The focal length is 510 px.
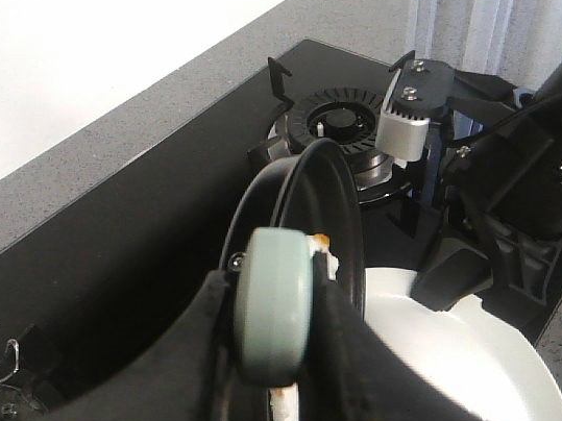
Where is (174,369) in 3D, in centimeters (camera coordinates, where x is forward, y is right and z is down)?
(7.7, -1.6, 2.4)

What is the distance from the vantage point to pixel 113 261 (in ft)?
1.537

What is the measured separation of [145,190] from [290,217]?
0.326 meters

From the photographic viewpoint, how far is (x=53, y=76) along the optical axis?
1.796 feet

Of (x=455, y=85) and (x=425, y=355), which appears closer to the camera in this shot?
(x=455, y=85)

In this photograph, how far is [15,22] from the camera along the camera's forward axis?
0.489m

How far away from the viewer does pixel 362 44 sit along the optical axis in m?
0.683

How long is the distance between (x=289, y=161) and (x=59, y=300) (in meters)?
0.331

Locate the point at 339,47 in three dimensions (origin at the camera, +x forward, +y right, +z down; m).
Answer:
(0.680, 0.078, -0.218)

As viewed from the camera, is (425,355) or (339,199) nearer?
(339,199)

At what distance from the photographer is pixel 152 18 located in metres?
0.611

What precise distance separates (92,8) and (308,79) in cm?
25.7

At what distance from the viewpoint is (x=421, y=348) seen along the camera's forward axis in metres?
0.339

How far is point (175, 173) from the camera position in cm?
54.3

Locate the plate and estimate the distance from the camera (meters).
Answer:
(485, 386), 0.326 meters

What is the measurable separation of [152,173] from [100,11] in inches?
7.34

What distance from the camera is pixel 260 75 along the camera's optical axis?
0.655 m

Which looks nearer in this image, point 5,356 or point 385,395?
point 385,395
